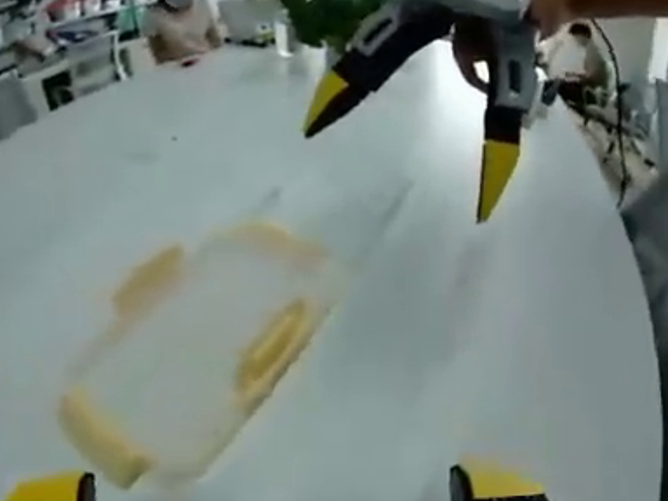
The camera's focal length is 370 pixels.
Q: Determine whether the spot at (545, 312) is positioned at a distance of less than 17 centimetres from the camera. Write 1 for yes and 0 for no.
A: 0
Q: From the camera's point of view, how much farther is the spot at (133, 181) than the spot at (166, 246), in centimeters? Just the number.
A: 8.7
Q: Length of the straight line joining the spot at (72, 225) and the spot at (133, 181), in centimeters? Just the number.
A: 8.8
Q: How much more distant from the viewpoint is the spot at (72, 225) than the spot at (20, 444), in centimeters? Just the number.
A: 16.6
Q: How far away does the spot at (418, 127) sit from the point where this was shot, in centimeters? Just the number.
A: 51.3
